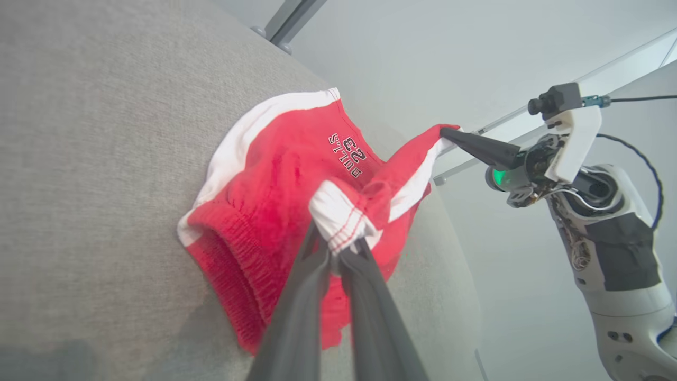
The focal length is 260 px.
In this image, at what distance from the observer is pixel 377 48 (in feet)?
2.244

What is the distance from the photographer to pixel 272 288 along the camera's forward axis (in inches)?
5.69

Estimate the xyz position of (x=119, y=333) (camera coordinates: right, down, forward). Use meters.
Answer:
(-0.097, 0.058, 0.111)

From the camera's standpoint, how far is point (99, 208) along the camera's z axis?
0.123 m

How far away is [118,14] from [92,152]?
13.0cm

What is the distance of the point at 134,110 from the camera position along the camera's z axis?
0.516 feet

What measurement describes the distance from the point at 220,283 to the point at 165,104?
5.10 inches

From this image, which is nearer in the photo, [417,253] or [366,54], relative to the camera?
[417,253]

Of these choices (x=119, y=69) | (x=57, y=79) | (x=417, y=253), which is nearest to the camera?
(x=57, y=79)

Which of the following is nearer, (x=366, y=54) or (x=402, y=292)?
(x=402, y=292)

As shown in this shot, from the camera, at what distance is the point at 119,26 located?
0.582 ft

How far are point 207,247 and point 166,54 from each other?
0.535 feet

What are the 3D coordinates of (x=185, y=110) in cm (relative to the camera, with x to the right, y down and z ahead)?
(-11.3, -6.7, 18.9)

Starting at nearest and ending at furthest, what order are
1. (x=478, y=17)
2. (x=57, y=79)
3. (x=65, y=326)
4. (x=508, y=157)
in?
(x=65, y=326) < (x=57, y=79) < (x=508, y=157) < (x=478, y=17)

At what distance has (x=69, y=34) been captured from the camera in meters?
0.145

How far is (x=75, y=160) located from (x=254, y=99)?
0.168 m

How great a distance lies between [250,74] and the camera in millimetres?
276

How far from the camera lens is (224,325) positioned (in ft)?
0.487

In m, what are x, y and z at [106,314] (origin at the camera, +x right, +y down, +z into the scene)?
(-0.102, 0.049, 0.110)

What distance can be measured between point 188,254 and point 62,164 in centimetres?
7.2

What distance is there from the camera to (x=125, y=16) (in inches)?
7.35

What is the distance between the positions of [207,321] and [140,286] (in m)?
0.039

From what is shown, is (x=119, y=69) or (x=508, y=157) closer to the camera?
(x=119, y=69)
